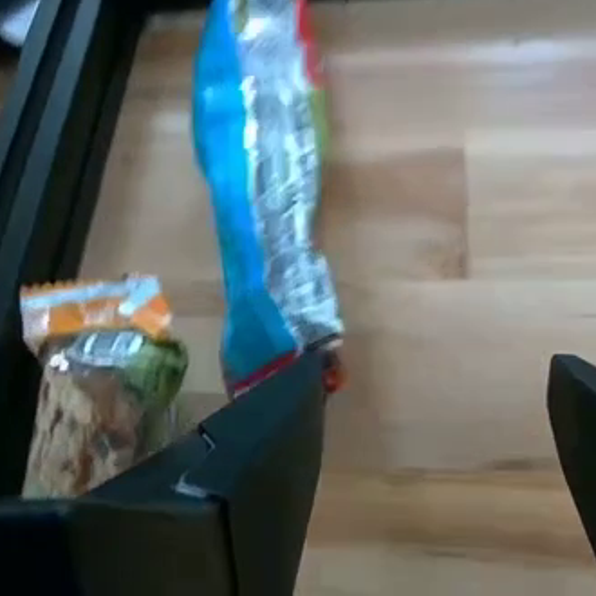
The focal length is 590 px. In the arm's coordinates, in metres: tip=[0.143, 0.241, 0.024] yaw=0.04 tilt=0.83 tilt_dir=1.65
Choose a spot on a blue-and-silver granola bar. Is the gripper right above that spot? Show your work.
Blue-and-silver granola bar: pixel (262, 179)
Where the gripper would land: (435, 410)
Gap right in the image ≈ -0.037 m
Gap up in the image ≈ 0.047 m
Image right, in the arm's axes = (cos(yaw), sin(yaw)) = (cos(0.04), sin(0.04)) = (0.999, 0.040)
Image up, in the arm's axes = (-sin(yaw), cos(yaw)) = (-0.040, 0.999)
Move = gap right · image right + gap up · image up = -0.037 · (0.999, 0.040) + 0.047 · (-0.040, 0.999) = (-0.039, 0.045) m
Goal = tip + move = (0.143, 0.241) + (-0.039, 0.045) = (0.104, 0.286) m
Distance to move = √((-0.039)² + 0.045²) = 0.060 m
Lined up (within 0.02 m)? 0.060 ≥ 0.02, so no
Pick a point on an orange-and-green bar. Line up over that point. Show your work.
Orange-and-green bar: pixel (102, 380)
Where the gripper would land: (435, 410)
Gap right in the image ≈ -0.067 m
Gap up in the image ≈ 0.002 m
Image right, in the arm's axes = (cos(yaw), sin(yaw)) = (cos(0.04), sin(0.04)) = (0.999, 0.040)
Image up, in the arm's axes = (-sin(yaw), cos(yaw)) = (-0.040, 0.999)
Move = gap right · image right + gap up · image up = -0.067 · (0.999, 0.040) + 0.002 · (-0.040, 0.999) = (-0.067, -0.001) m
Goal = tip + move = (0.143, 0.241) + (-0.067, -0.001) = (0.076, 0.240) m
Distance to move = √((-0.067)² + (-0.001)²) = 0.067 m
Lined up before moving (within 0.02 m)? 0.067 ≥ 0.02, so no
